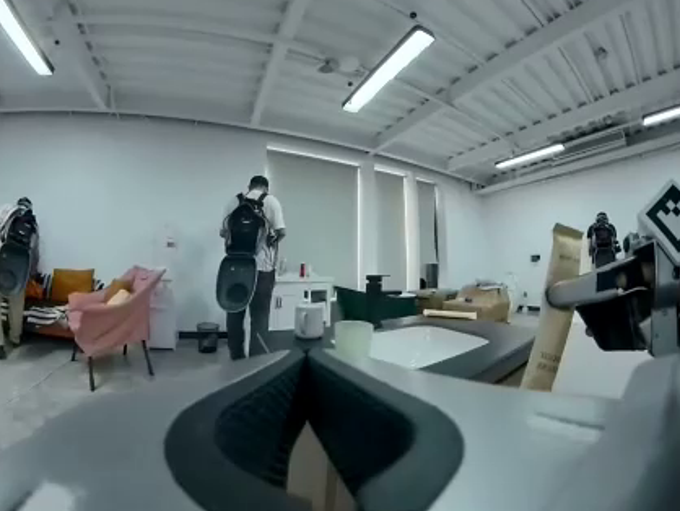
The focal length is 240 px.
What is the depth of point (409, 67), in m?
2.162
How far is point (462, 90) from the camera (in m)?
2.216
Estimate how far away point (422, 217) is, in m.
4.415
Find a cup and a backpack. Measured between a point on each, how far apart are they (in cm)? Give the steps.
Cup: pixel (353, 336), depth ≈ 44.9 cm
Backpack: pixel (244, 225), depth ≈ 206.6 cm
Gap across the image ≈ 69.2 cm
Depth gap = 206.6 - 44.9 = 161.7 cm
Distance = √(gap across the image² + depth gap²) = √(69.2² + 161.7²) = 175.9 cm
